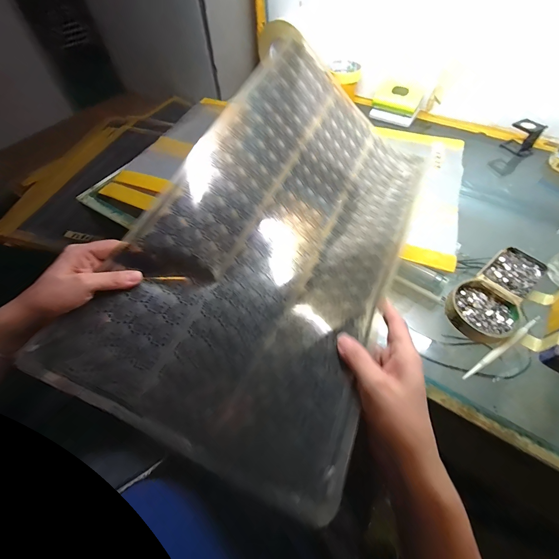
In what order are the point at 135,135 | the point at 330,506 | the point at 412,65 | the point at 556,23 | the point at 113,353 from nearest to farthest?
1. the point at 330,506
2. the point at 113,353
3. the point at 556,23
4. the point at 412,65
5. the point at 135,135

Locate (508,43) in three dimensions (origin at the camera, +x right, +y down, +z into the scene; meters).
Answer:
(0.503, -0.518, 0.614)

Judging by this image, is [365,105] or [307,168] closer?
[307,168]

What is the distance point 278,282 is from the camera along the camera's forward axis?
39.3 centimetres

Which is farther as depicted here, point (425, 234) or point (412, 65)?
point (412, 65)

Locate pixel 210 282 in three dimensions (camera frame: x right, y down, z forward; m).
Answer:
(-0.094, 0.005, 0.379)

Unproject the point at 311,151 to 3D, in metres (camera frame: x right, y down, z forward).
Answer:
(0.056, -0.222, 0.485)

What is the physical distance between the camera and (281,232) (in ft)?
1.424

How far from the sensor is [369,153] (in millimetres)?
544

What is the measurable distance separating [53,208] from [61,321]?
76.4 cm

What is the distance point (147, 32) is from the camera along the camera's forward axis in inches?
56.19

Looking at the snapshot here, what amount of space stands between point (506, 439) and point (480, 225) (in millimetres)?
571

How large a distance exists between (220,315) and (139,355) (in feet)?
0.333

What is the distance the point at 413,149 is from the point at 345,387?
56.7 cm

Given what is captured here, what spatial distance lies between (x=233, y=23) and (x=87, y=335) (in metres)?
1.055

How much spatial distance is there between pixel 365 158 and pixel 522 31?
18.28 inches

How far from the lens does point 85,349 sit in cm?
29.7

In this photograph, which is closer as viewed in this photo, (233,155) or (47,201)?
(233,155)

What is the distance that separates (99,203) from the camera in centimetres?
55.7

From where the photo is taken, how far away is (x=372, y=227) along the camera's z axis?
449 mm

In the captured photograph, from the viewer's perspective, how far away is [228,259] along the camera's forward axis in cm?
39.6

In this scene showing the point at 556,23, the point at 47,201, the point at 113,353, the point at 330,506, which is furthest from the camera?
the point at 47,201

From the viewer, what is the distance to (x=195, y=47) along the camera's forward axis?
1.580 m
